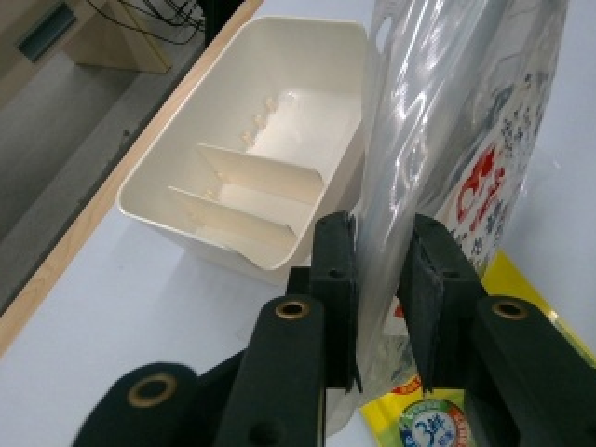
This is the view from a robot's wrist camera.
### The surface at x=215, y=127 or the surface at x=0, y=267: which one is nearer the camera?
the surface at x=215, y=127

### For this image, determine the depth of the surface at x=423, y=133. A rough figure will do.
9 cm

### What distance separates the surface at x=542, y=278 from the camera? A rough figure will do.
28 cm

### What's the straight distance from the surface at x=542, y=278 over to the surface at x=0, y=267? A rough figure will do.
158 cm

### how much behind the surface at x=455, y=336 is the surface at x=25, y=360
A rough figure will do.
31 cm

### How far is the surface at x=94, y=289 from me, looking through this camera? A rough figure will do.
40 cm

